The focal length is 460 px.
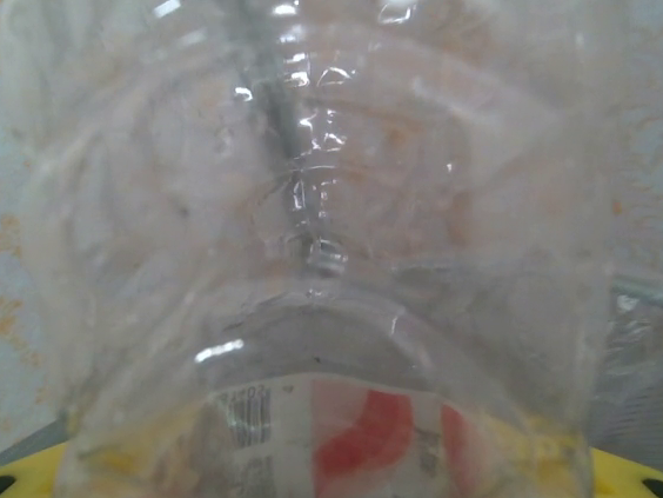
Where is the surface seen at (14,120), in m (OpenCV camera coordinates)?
(-0.277, -0.112, 0.397)

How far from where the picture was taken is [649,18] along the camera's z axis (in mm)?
155

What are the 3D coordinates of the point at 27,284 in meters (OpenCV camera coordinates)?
(-0.312, 0.036, 0.463)

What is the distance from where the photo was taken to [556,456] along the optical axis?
0.234 feet

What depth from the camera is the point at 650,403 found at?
189 mm

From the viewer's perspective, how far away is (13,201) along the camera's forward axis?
42.5cm

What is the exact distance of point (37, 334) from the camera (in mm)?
491

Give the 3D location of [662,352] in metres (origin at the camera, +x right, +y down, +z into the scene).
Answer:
(0.127, 0.040, 0.176)

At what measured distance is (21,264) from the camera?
0.452 m

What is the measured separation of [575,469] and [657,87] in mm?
154

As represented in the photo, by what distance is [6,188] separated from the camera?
1.370ft

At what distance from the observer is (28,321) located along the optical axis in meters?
0.481

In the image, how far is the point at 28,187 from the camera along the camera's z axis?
42.4cm
